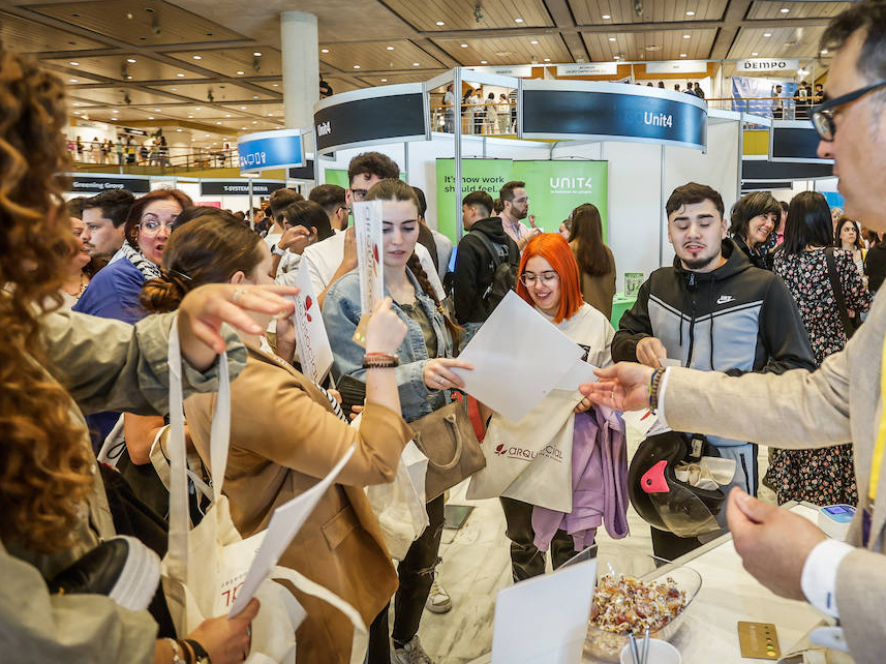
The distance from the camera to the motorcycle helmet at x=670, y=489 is 1.958 meters.
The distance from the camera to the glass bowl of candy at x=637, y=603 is 1.192 meters.
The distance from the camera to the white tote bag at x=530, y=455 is 2.012 meters.
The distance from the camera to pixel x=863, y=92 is 0.941 meters.
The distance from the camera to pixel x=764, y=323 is 2.127 meters.
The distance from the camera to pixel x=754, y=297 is 2.115 meters.
